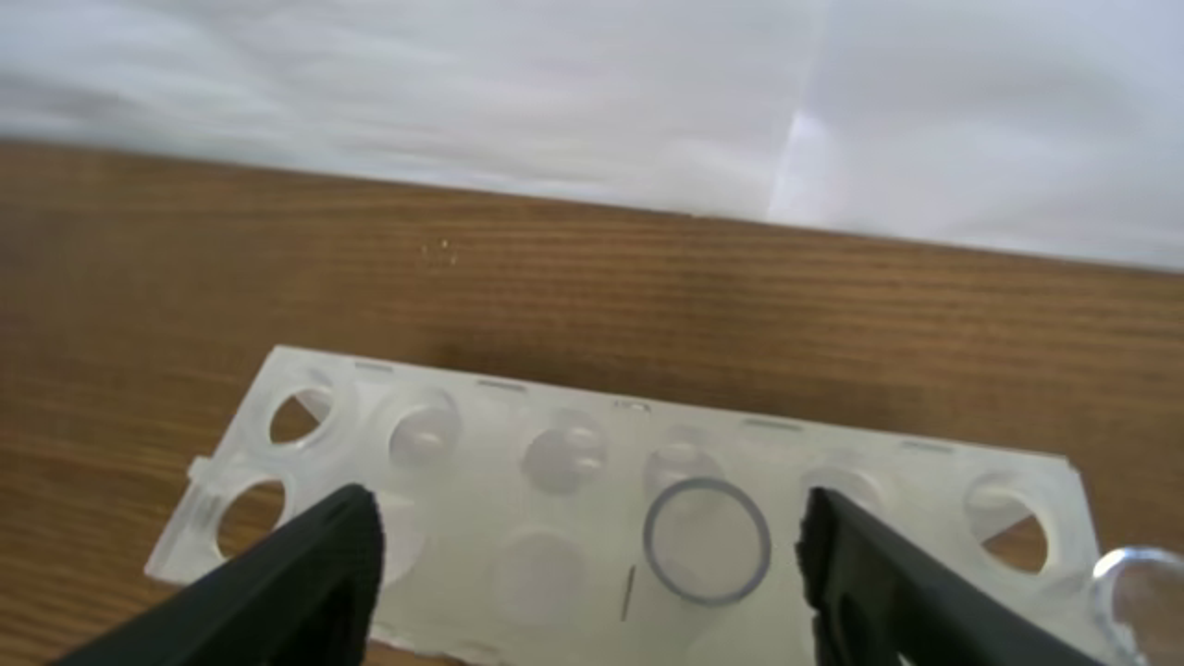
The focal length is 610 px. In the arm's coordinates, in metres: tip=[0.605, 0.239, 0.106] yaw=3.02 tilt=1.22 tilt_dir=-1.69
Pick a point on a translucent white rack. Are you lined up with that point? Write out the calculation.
Translucent white rack: pixel (554, 500)
Spot straight below the gripper: (604, 564)
Gap right in the image: about -0.011 m
Gap up in the image: about 0.013 m
Image right, in the arm's axes = (cos(yaw), sin(yaw)) = (cos(3.02), sin(3.02)) = (-0.993, 0.121)
Image up, in the arm's axes = (-sin(yaw), cos(yaw)) = (-0.121, -0.993)
Move = gap right * image right + gap up * image up = -0.011 * (-0.993, 0.121) + 0.013 * (-0.121, -0.993) = (0.009, -0.014) m
New position = tip + move = (0.605, 0.239) + (0.009, -0.014) = (0.614, 0.225) m
Distance to move = sqrt(0.009^2 + (-0.014)^2) = 0.017 m
Lined up (within 0.02 m)? 0.017 < 0.02, so yes
